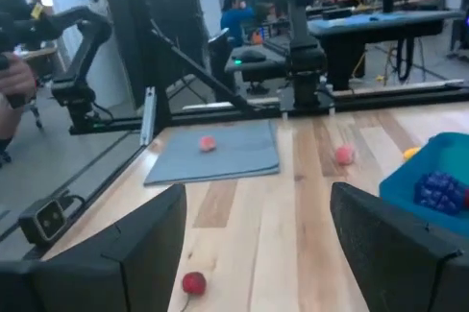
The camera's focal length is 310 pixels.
Estimate how far from the lens the red cherry at <193, 281> is.
A: 122.1 cm
B: 29.8 cm
C: 247.2 cm
D: 60.3 cm
B: 29.8 cm
In the image from the wrist camera, what shift lines the gripper up on the red cherry at <193, 281>?
A: 4.6 cm left, 17.6 cm down
B: 4.6 cm right, 17.6 cm down
C: 4.6 cm left, 17.6 cm up
D: 4.6 cm right, 17.6 cm up
A: 4.6 cm left, 17.6 cm down
